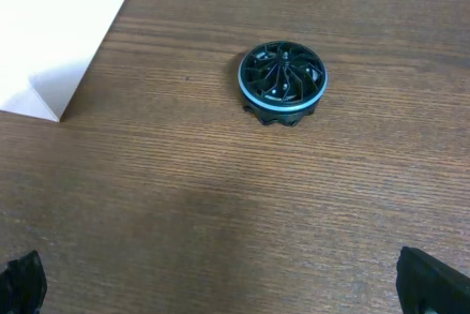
Question: Still short of the black round wheel after the jaws advance 60 millimetres straight ahead? Reply YES or NO.
Answer: YES

Question: left/right distance from the fingertips to the black round wheel
Answer in a sentence.
Answer: The lateral offset of the black round wheel from the gripper fingertips is 42 millimetres right.

